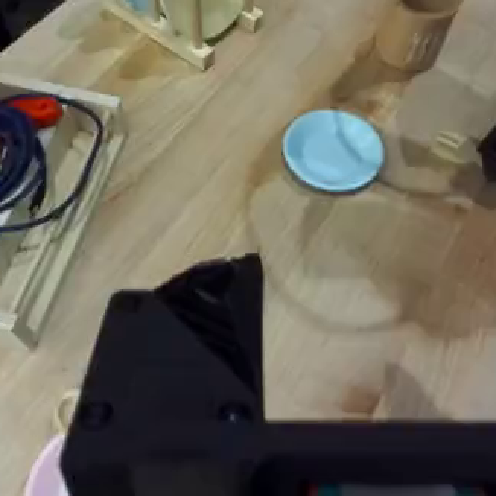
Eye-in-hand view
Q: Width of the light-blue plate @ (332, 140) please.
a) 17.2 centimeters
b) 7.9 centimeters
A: b
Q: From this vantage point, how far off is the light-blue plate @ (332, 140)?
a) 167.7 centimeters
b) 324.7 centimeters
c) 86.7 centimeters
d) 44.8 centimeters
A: d
